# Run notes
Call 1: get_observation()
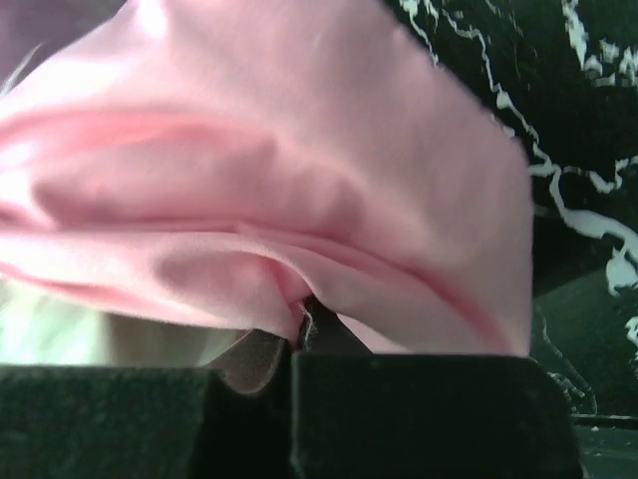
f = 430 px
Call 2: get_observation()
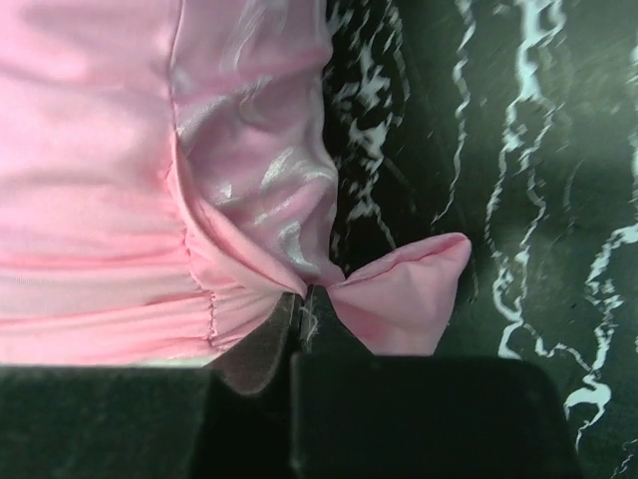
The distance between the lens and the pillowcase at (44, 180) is 13.7 cm.
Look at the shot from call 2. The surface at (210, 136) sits 15.1 cm from the camera.
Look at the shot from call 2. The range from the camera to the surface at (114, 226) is 14.3 cm.
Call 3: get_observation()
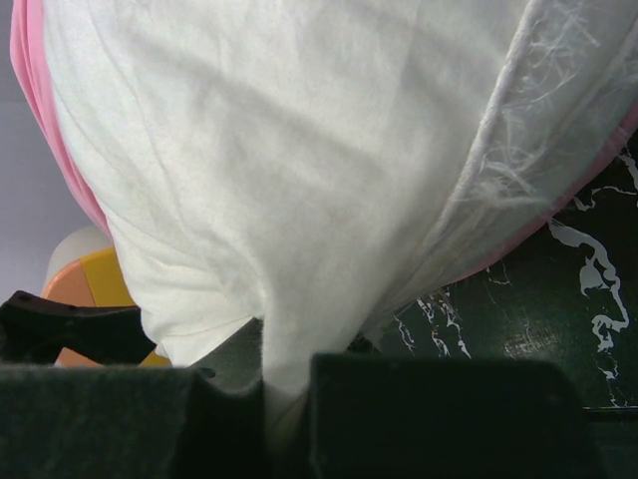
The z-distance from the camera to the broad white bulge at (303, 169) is 10.8 cm.
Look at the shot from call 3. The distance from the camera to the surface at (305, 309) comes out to 9.6 cm.
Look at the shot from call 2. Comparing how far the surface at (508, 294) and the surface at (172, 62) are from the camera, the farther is the surface at (508, 294).
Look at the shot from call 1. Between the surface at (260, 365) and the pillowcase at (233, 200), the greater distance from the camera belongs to the pillowcase at (233, 200).
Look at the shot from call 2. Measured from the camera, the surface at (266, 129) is 16.6 cm away.
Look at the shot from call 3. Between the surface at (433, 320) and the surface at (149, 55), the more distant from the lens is the surface at (433, 320).
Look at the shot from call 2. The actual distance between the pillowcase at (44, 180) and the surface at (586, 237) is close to 26.0 cm.
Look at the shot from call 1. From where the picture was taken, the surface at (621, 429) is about 22.9 cm away.
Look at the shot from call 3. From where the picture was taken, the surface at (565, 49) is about 9.8 cm away.
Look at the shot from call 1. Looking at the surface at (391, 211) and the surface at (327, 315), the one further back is the surface at (391, 211).
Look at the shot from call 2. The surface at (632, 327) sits 23.5 cm from the camera.
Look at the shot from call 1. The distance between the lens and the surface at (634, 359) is 20.6 cm.
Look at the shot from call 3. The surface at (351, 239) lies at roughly 9.9 cm from the camera.
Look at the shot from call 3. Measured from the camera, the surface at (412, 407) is 3.2 cm away.
